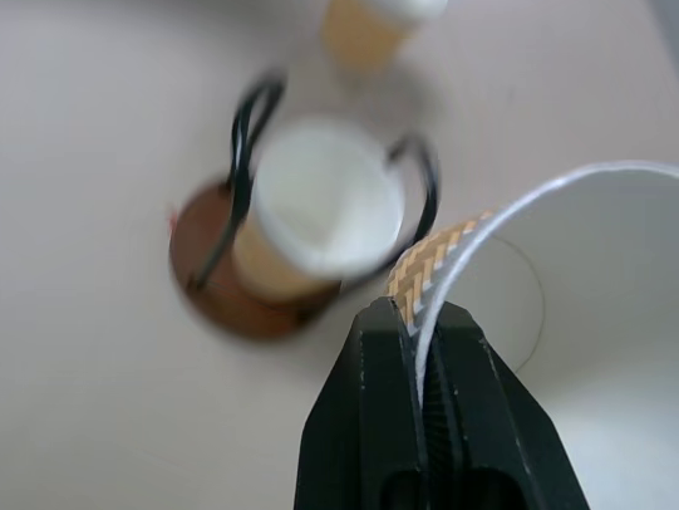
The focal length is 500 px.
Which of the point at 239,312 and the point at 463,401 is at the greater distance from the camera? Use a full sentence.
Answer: Measured from the camera, the farther of the point at 239,312 and the point at 463,401 is the point at 239,312.
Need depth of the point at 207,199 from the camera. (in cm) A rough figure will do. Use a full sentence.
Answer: The distance between the lens and the point at 207,199 is 30cm.
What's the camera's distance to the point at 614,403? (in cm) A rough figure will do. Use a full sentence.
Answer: The point at 614,403 sits 12cm from the camera.
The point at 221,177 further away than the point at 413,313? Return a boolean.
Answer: true
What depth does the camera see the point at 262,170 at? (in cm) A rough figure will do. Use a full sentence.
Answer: Looking through the camera, the point at 262,170 is about 23cm away.
